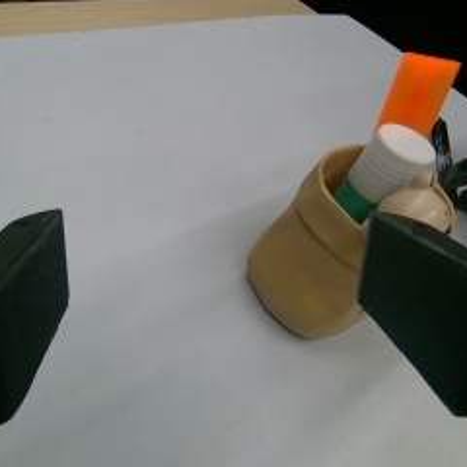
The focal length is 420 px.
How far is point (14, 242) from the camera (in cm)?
8.7
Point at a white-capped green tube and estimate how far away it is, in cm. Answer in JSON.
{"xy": [384, 166], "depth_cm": 17.5}
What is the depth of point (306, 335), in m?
0.22
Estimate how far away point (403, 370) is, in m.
0.23
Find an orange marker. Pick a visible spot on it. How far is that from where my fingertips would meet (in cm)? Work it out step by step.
Where the fingertips would meet: pixel (224, 241), depth ≈ 11.2 cm
Orange marker: pixel (421, 92), depth ≈ 19.5 cm
Forward = object depth - fingertip depth = 19.5 - 11.2 = 8.3 cm
Right of the fingertips ≈ 9.9 cm
Down from the fingertips ≈ -6.8 cm
Distance = √(forward² + right² + down²) = √(8.3² + 9.9² + (-6.8)²) = 14.6 cm
